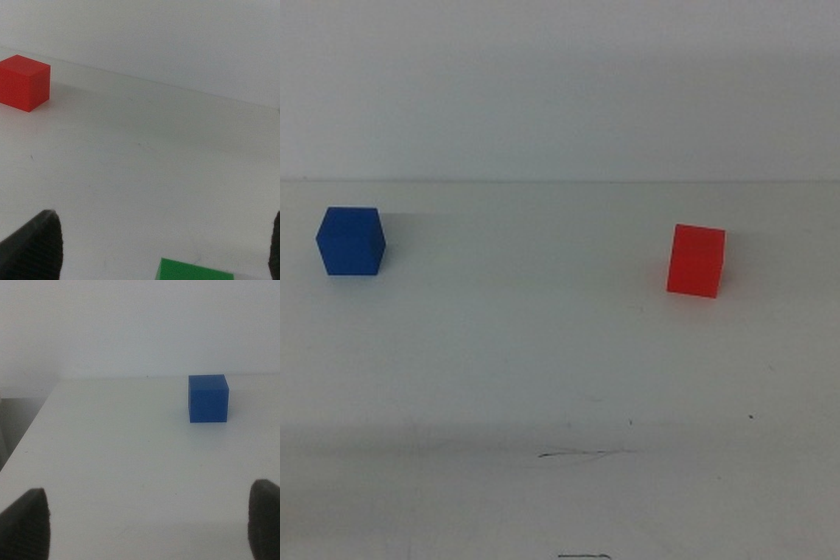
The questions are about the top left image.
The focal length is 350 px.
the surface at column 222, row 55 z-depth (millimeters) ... 594
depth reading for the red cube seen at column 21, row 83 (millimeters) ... 444
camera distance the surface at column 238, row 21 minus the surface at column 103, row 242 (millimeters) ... 265
